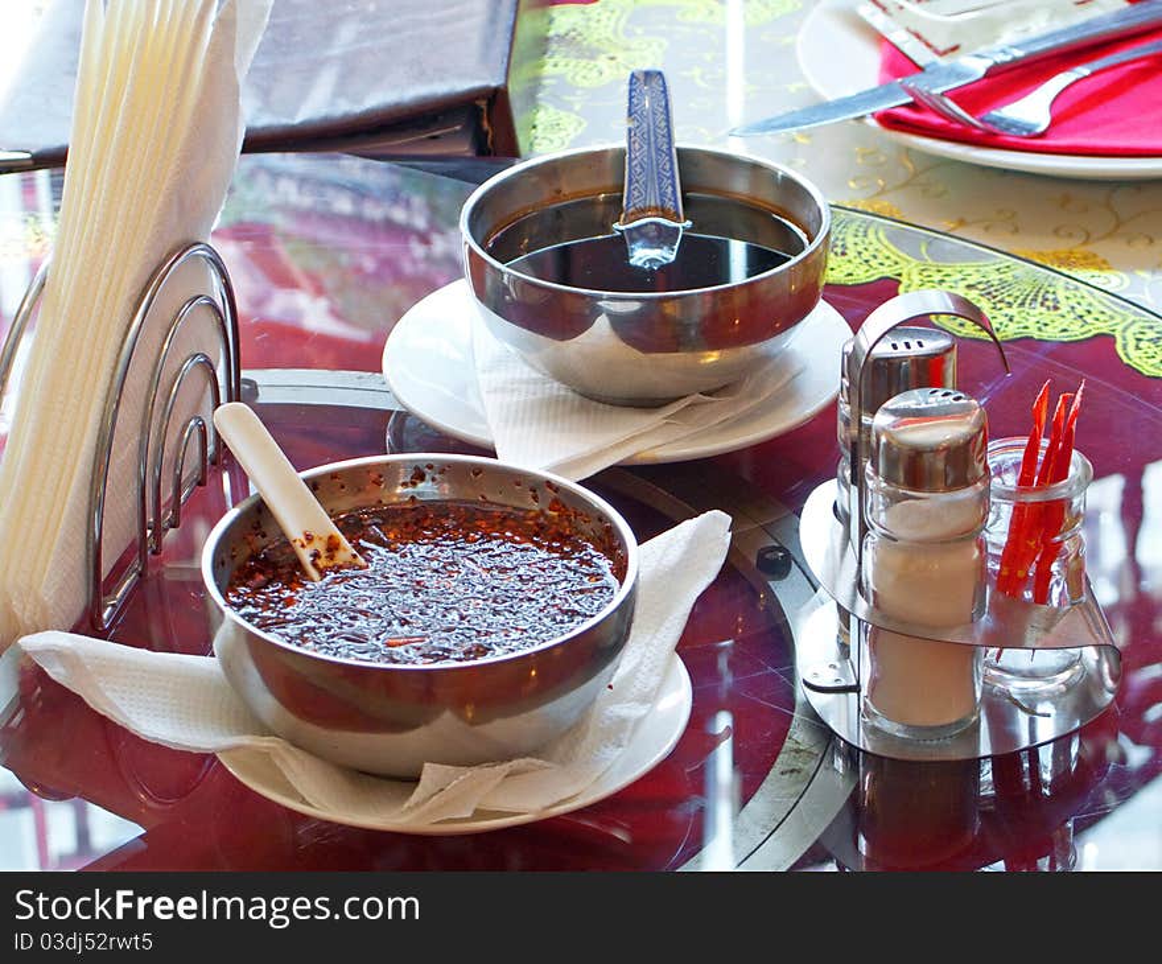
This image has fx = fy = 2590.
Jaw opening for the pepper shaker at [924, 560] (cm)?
roughly 3.4 cm
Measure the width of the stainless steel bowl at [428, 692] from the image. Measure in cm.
roughly 11.3 cm
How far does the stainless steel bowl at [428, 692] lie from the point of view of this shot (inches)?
roughly 27.1 in
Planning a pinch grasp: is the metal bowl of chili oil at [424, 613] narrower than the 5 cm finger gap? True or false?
false
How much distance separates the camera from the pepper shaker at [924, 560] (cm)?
roughly 73.4 cm
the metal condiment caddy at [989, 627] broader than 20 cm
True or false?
false
